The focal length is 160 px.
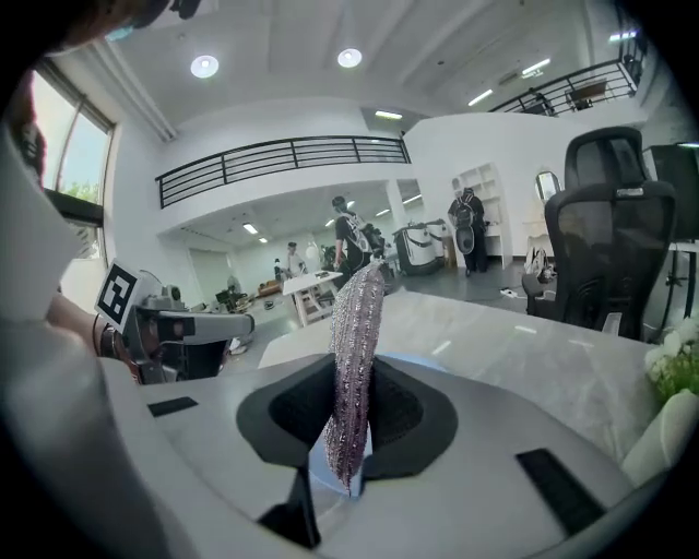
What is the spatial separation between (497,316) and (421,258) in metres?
3.150

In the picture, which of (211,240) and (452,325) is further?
(211,240)

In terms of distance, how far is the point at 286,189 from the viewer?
2.937 meters

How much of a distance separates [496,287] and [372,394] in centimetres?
274.7

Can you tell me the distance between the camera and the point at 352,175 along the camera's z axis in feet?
11.146

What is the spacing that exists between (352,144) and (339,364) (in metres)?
4.807

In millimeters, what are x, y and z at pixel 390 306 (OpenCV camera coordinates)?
(151, 121, 630)

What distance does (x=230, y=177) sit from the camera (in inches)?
105.82

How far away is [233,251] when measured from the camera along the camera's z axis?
4.894 m

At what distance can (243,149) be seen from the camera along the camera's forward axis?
269.0cm

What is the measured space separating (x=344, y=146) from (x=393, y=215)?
2.137 metres

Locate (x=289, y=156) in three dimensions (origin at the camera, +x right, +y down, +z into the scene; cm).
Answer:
(-136.8, -263.2, 309.0)

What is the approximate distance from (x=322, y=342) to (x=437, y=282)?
9.394 feet

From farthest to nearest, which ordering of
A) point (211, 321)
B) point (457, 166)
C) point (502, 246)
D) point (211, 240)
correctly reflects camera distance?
point (211, 240) → point (457, 166) → point (502, 246) → point (211, 321)

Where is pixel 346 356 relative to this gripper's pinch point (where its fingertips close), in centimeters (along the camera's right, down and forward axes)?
(0.4, -0.7, -1.9)

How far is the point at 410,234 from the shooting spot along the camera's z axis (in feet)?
10.907

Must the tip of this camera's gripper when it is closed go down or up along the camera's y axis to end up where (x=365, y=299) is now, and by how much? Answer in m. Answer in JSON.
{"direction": "up", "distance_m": 0.039}

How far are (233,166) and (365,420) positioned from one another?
428.2 cm

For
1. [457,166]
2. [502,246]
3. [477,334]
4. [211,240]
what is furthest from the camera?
[211,240]

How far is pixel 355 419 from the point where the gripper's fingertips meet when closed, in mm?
43

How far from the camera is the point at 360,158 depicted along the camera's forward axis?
12.022 feet

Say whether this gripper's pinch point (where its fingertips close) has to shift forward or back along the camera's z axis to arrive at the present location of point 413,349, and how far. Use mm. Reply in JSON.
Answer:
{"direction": "forward", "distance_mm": 248}

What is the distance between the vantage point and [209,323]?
135 mm

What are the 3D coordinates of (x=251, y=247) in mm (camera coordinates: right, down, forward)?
(-3412, -958, 5123)

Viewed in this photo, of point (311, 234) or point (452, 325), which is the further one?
point (311, 234)

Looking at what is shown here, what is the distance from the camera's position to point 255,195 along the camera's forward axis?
2742mm

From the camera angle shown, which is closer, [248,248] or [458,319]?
[458,319]
